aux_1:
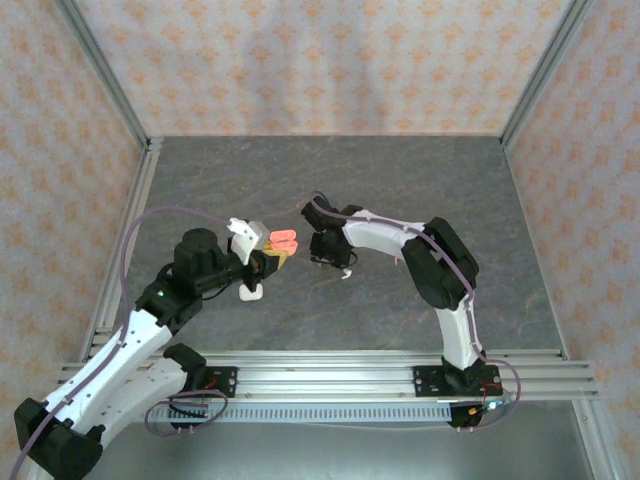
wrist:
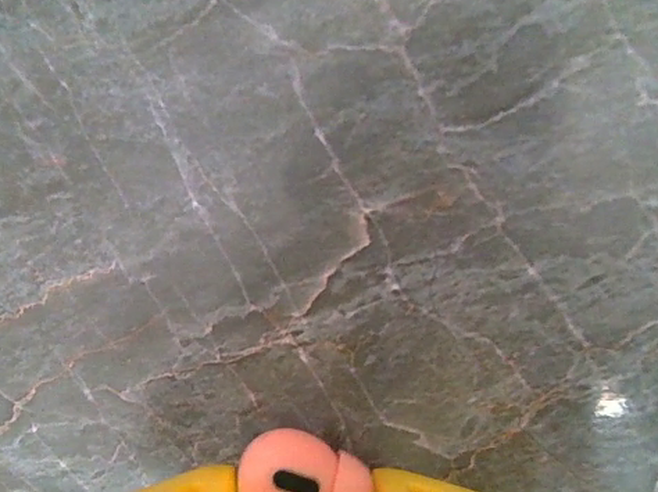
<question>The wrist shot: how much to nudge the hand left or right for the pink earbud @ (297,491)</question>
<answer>Left 0.1 cm.</answer>
